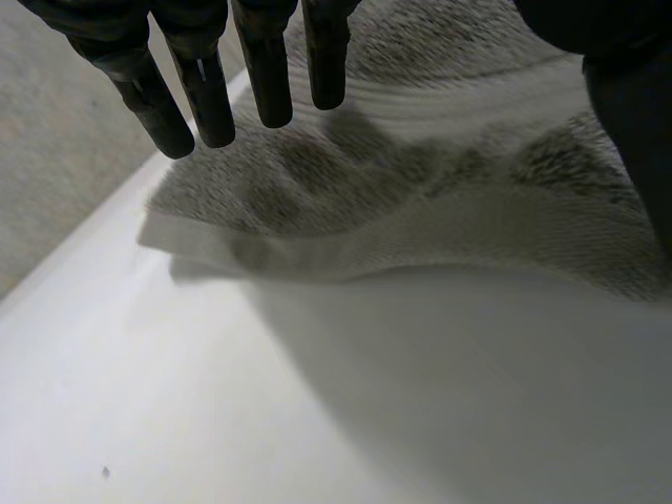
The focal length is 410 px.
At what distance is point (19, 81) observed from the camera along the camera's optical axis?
0.522 metres

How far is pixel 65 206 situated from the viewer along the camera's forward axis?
1.928 feet

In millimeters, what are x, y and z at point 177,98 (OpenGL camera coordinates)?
(-239, 236, -615)

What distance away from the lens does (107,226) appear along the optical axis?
22.06 inches

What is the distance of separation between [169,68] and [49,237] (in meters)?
0.300

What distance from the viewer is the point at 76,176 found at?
0.583m

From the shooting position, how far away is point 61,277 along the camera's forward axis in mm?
543

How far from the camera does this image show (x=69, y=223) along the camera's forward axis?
59.6 centimetres

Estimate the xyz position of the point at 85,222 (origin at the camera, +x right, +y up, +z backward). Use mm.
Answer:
(-369, 49, -601)

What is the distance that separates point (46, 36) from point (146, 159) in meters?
0.186

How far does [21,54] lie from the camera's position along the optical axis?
0.516m

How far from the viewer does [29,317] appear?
523 mm

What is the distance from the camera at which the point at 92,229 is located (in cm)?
57.6

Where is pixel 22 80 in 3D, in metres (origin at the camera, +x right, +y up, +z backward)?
(-0.403, 0.225, -0.524)
